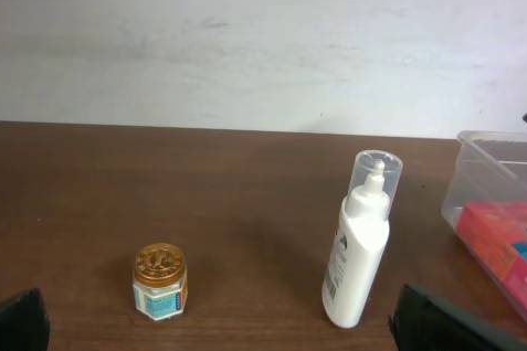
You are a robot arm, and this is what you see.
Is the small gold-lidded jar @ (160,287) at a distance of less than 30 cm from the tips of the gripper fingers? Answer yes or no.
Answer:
Yes.
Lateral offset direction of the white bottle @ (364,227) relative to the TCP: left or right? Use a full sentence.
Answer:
With the gripper as reference, the white bottle @ (364,227) sits to the right.
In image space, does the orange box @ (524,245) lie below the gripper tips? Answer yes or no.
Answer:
No.
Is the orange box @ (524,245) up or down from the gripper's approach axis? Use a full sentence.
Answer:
In the gripper's own frame, the vertical direction toward the orange box @ (524,245) is down.
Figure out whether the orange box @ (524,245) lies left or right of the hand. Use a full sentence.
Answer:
For alignment with the orange box @ (524,245), the direction of travel is right.
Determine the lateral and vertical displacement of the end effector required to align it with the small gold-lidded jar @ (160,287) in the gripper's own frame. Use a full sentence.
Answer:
Aligning the claw with the small gold-lidded jar @ (160,287) in gripper coordinates takes 4.7 cm to the left and 11.8 cm down.
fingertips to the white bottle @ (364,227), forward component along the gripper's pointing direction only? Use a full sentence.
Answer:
In the gripper's forward direction, the gap from the tips to the white bottle @ (364,227) measures 12.9 cm.
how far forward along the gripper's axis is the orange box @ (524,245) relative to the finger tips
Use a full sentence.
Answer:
Projected onto the approach axis, the distance from the fingertips to the orange box @ (524,245) comes to 17.0 cm.
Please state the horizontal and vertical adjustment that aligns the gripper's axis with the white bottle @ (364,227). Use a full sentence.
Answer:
The alignment correction needed for the white bottle @ (364,227) in gripper coordinates is 9.3 cm to the right and 6.2 cm down.
